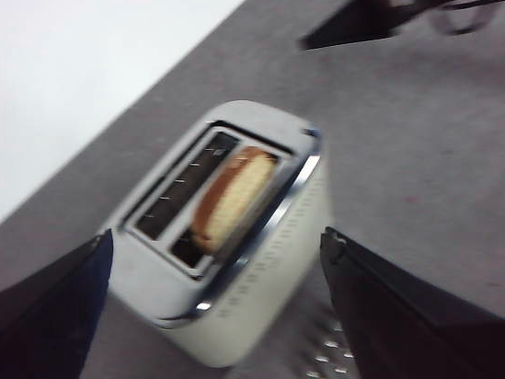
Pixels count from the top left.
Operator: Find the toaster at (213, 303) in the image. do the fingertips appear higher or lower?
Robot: Higher
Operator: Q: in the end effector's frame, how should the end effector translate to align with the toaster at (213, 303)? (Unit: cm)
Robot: Left 0.3cm / down 17.1cm
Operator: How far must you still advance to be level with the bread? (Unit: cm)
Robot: Roughly 24.0cm
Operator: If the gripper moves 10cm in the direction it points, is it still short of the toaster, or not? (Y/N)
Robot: Y
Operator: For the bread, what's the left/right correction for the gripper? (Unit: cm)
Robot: Right 2.6cm
